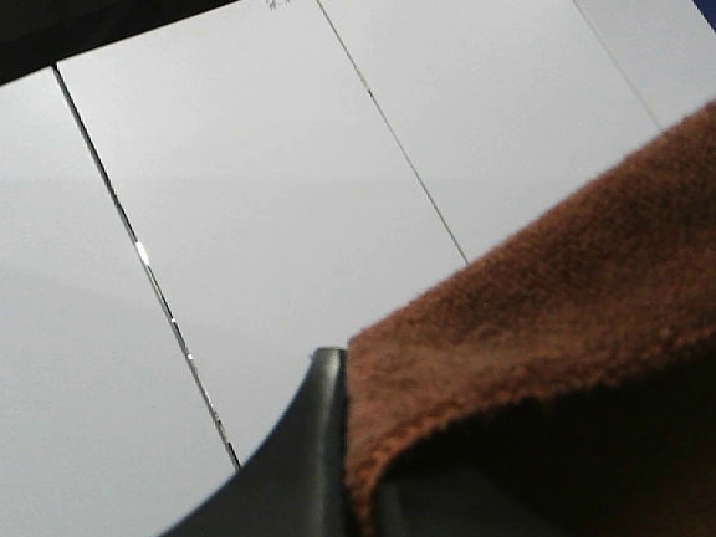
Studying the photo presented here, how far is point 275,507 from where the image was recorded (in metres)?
0.069

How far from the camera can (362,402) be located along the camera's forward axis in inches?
3.69

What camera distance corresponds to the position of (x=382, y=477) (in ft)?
0.248

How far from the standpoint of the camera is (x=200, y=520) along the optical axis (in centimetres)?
6.6

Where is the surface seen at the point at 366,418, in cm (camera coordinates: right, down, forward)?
(0.1, 2.1, 8.9)

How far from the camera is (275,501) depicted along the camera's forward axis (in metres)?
0.070

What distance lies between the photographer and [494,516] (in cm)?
6.7

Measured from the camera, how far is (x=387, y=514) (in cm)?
6.8

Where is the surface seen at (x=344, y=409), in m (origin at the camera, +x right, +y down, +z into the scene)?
(-0.002, 0.021, 0.094)

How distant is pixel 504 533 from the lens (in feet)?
0.208

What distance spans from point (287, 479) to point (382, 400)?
20 mm

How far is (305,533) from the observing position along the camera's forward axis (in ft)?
0.207

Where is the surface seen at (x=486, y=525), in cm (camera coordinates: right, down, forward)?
(1.3, 2.6, 6.5)
